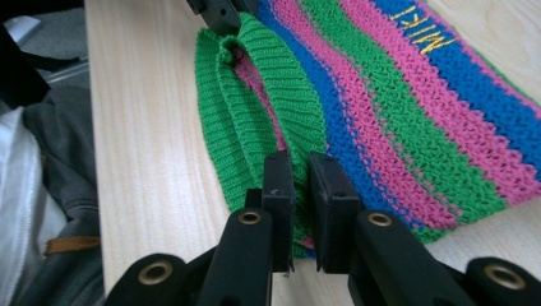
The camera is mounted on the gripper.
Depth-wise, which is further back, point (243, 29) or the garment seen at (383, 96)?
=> point (243, 29)
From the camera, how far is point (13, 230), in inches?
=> around 7.6 in
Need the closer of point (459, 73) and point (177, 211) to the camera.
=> point (459, 73)
